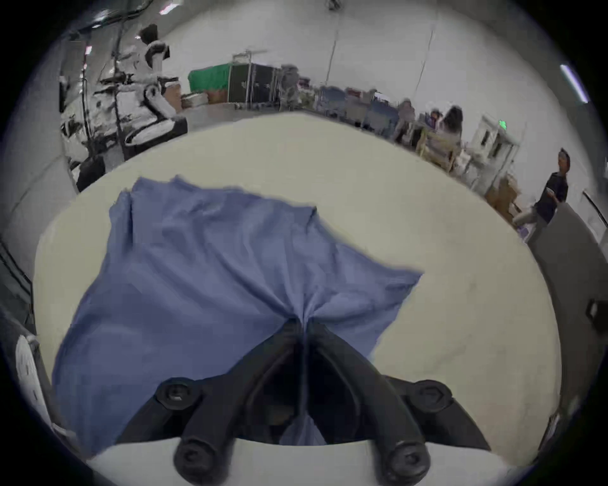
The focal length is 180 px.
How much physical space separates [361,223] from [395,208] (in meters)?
0.13

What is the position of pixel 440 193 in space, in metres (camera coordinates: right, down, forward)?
(0.521, -0.195, 0.549)

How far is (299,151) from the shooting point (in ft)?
1.58

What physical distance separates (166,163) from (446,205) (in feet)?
2.78

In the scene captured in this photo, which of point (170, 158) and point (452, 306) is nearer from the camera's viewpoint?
point (452, 306)

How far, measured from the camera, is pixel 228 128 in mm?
584

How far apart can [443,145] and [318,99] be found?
2.40m

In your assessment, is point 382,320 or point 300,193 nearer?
point 382,320

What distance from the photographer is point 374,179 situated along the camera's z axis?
0.45m

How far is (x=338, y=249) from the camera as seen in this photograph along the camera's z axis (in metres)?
0.20

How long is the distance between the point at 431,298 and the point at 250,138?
2.052 feet

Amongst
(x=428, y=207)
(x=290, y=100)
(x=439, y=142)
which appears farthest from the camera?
(x=290, y=100)

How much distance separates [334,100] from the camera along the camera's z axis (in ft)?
7.76

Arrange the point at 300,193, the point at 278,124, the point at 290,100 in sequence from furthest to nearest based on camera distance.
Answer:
the point at 290,100
the point at 278,124
the point at 300,193

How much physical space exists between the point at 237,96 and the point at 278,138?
4812mm

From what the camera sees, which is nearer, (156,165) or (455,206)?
(156,165)

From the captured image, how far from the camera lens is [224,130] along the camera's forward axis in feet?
1.82

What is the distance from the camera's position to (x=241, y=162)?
1.225 ft

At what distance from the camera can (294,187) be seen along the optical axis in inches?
13.05

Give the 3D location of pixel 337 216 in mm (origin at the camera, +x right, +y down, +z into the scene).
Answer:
(55, -45, 295)

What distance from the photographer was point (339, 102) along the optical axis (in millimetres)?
2343

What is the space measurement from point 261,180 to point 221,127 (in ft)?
1.65

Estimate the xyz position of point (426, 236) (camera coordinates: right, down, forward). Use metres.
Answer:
(0.248, -0.015, 0.314)
